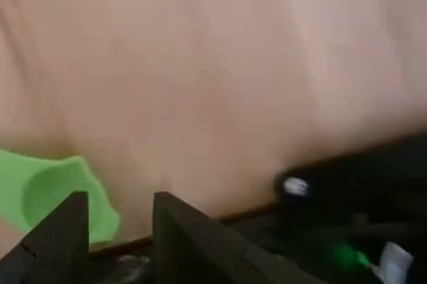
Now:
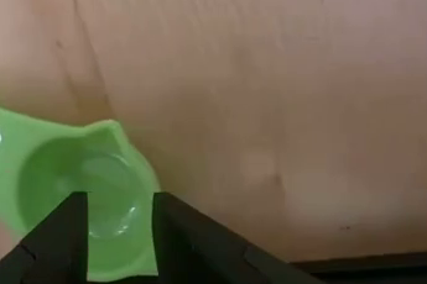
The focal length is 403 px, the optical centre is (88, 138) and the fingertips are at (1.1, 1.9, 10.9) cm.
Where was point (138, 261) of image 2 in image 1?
[95, 233]
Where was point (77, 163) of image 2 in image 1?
[59, 184]
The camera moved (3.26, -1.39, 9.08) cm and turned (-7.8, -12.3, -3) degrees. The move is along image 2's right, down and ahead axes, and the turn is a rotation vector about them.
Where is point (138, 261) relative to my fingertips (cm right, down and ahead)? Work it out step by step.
Match in image 1: (95, 233)
Lens distortion: small
Corrected for the turn = (95, 233) rotated by (7.8, 12.3, 3) degrees = (179, 181)
Disparity in y = 181 - 261 = -80 px
Pixels from centre = 181 - 138 = 43 px
Depth = (focal length * move down - pixels from centre * move ahead) / disparity = (403 * (-1.39) - 43 * 9.08) / (-80) = (-560.17 - 390.44) / (-80) = -950.61 / (-80) = 11.9 cm
Right of the camera = (x - centre x) * depth / focal length = (138 - 88) * 11.9 / 403 = 1.5 cm
Down from the camera = (y - centre y) * depth / focal length = (261 - 138) * 11.9 / 403 = 3.6 cm
From the fingertips = (right, down, depth) - fingertips = (1.5, 3.6, 11.9) - (1.1, 1.9, 10.9) = (0.4, 1.7, 1.0) cm
Would closing now pinch that exact spot? no
